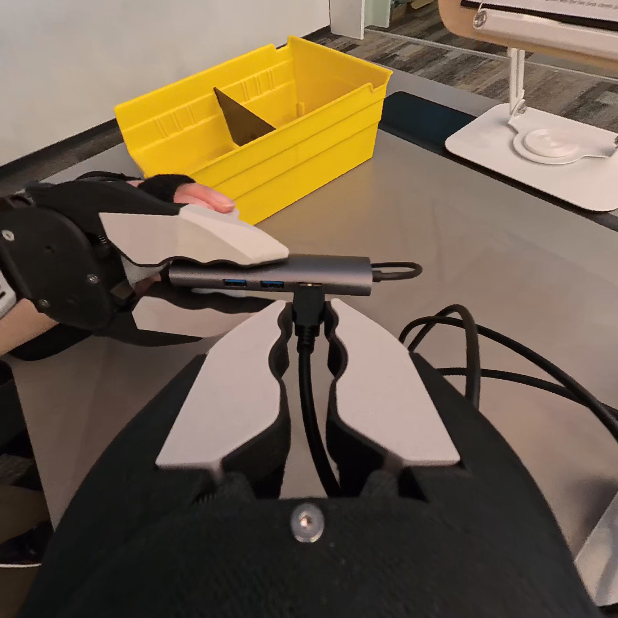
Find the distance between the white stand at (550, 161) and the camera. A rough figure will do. Approximately 0.38 m.
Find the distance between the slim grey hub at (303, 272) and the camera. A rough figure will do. Approximately 0.16 m.
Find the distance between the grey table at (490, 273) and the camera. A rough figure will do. Approximately 0.30 m.
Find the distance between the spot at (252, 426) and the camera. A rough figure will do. Approximately 0.07 m.
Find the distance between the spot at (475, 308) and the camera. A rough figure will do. Approximately 0.28 m.
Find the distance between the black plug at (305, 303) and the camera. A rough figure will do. Approximately 0.14 m.
